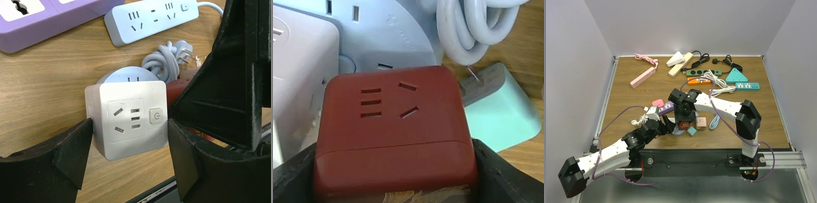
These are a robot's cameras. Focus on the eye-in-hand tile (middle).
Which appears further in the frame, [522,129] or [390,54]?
[522,129]

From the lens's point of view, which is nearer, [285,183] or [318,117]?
[285,183]

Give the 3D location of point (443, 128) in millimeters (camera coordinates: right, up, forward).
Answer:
(12, -9, 119)

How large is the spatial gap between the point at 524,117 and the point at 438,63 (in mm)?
64

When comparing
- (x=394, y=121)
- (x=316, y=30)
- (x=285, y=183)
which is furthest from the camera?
(x=316, y=30)

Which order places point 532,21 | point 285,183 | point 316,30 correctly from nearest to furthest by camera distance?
point 285,183, point 316,30, point 532,21

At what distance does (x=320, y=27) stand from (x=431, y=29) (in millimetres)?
51

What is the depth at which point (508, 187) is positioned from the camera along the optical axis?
9.1cm

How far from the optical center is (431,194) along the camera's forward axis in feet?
0.366

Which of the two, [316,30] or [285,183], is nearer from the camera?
[285,183]

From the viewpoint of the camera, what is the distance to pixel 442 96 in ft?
0.421

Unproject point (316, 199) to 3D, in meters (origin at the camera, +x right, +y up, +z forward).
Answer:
(-0.030, -0.032, 0.113)

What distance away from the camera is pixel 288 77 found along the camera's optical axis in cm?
12.7

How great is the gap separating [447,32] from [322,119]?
0.066 metres

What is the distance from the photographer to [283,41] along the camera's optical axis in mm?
139

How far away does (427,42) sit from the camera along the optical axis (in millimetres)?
157

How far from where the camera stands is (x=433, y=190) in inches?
4.32

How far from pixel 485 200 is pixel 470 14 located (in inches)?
3.11

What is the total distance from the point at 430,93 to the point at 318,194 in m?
0.054

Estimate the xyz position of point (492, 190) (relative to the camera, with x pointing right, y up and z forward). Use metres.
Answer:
(0.025, -0.027, 0.102)

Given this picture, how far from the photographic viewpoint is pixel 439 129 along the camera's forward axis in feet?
0.389

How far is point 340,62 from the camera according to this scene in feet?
0.558
